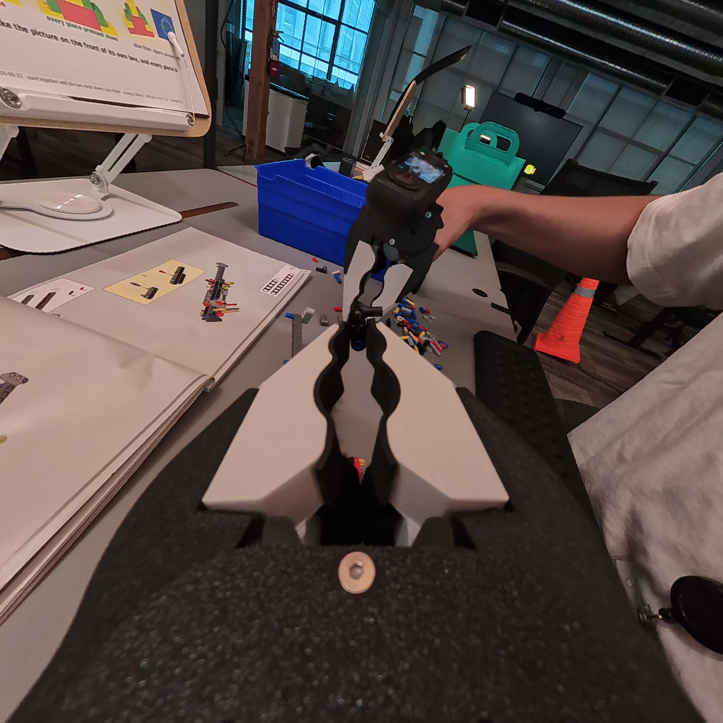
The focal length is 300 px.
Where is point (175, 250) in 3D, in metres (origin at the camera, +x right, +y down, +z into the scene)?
(-0.244, -0.146, 0.398)

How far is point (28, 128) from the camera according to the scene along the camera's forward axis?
2.22 meters

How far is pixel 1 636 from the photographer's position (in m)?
0.13

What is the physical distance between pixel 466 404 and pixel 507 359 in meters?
0.37

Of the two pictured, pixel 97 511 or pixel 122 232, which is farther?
pixel 122 232

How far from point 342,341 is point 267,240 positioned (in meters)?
0.46

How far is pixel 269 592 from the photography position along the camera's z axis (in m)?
0.05

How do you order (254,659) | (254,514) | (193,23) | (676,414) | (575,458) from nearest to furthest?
(254,659) < (254,514) < (676,414) < (575,458) < (193,23)

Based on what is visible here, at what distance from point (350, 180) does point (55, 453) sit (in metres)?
0.63

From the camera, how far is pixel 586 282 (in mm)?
1982

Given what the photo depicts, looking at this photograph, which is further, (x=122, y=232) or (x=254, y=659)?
(x=122, y=232)

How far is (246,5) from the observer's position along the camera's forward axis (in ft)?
14.61

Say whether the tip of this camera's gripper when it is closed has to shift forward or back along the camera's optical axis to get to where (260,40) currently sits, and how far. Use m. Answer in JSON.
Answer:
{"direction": "forward", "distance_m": 3.126}

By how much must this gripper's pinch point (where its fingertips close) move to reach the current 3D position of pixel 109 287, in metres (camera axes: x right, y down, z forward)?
(-0.252, -0.059, 0.151)

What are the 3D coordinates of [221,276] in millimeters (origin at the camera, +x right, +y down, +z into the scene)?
(-178, -108, 385)

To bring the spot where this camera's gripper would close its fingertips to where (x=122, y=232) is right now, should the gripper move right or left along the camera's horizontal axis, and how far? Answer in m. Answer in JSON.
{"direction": "left", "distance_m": 0.309}

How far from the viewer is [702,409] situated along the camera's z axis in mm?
209

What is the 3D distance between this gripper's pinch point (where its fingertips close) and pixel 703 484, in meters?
0.23

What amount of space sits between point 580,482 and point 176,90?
2.076ft

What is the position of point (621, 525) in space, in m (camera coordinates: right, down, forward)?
(0.196, 0.124, 0.229)

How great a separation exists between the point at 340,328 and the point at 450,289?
533mm

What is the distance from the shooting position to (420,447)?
0.252 ft

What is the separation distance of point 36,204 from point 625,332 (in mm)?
4277

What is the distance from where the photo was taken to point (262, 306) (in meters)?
0.36

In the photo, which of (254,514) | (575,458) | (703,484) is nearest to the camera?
(254,514)

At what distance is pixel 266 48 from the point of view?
330.3 cm

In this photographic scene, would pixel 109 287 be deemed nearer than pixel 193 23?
Yes
